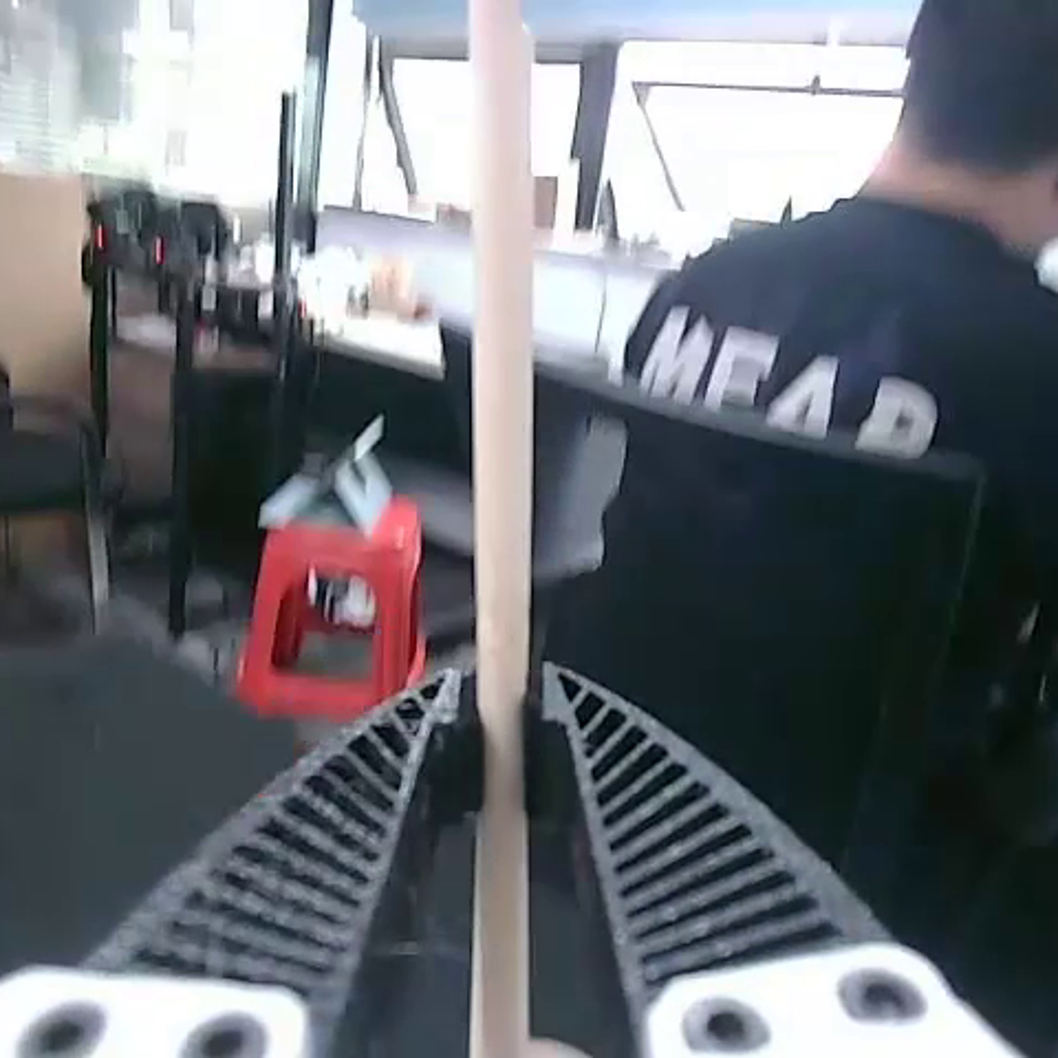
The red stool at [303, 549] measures 0.7 feet across.
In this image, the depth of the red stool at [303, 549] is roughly 4.3 feet.
